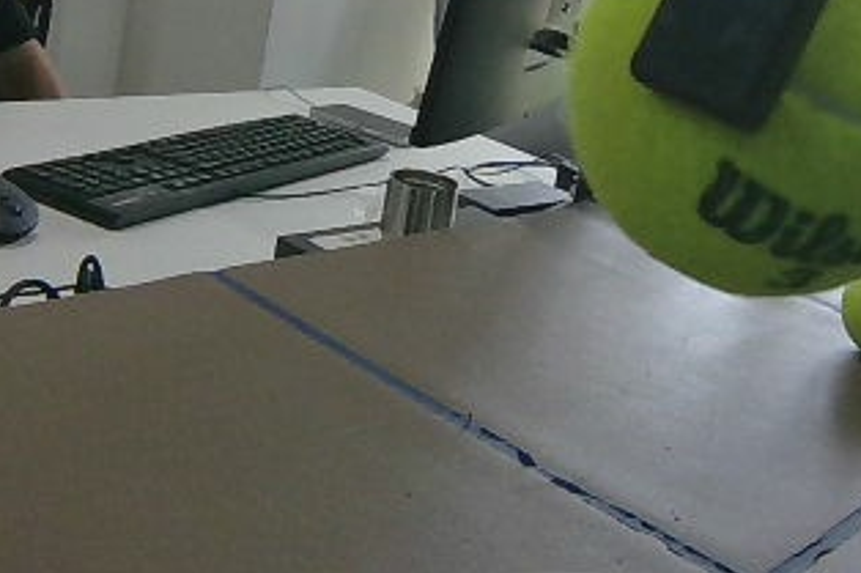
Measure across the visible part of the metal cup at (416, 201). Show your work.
Actual size ≈ 5.4 cm
Edges: (385, 201), (453, 201)
Size in the image = 453 - 385 = 68 px
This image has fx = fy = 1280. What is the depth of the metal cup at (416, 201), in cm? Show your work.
Depth = focal length · actual size / size in the image = 1280 · 5.4 / 68 = 101.6 cm
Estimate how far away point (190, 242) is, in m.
1.113
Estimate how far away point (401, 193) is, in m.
1.006
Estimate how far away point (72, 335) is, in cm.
67.6
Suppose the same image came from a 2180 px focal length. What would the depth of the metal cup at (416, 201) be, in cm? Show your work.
Depth = focal length · actual size / size in the image = 2180 · 5.4 / 68 = 173.1 cm
